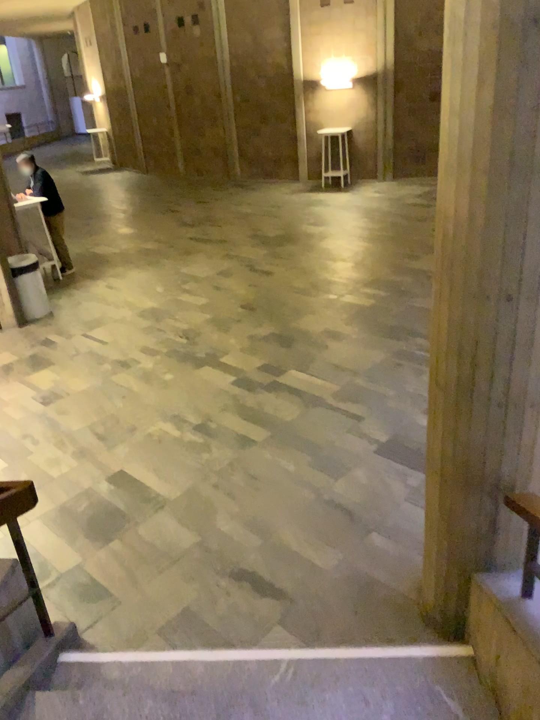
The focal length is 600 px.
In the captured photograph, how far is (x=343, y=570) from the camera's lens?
11.2 feet

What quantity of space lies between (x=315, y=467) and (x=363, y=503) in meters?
0.52

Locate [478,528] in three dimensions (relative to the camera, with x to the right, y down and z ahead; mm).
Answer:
(895, 755, 2559)

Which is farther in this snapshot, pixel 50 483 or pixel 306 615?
pixel 50 483

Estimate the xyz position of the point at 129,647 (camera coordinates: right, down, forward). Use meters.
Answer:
(-0.70, 1.48, 3.00)

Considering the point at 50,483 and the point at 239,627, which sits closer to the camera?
the point at 239,627

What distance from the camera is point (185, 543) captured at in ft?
12.2

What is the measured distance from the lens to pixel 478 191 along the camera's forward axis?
199cm

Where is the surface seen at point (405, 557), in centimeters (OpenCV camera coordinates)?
(79, 118, 346)

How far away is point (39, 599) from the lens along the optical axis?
304cm

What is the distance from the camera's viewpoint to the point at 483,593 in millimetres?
2514

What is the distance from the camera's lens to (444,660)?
2.70 metres

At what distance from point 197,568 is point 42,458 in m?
1.80

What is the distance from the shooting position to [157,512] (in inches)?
157

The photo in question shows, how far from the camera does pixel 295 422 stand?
491 cm

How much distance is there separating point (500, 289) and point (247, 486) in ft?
8.44

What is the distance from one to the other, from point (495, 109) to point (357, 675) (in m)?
2.34

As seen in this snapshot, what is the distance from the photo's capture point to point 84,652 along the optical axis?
2.91 metres

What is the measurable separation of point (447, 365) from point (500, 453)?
15.6 inches

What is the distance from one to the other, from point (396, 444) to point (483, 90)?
304 cm
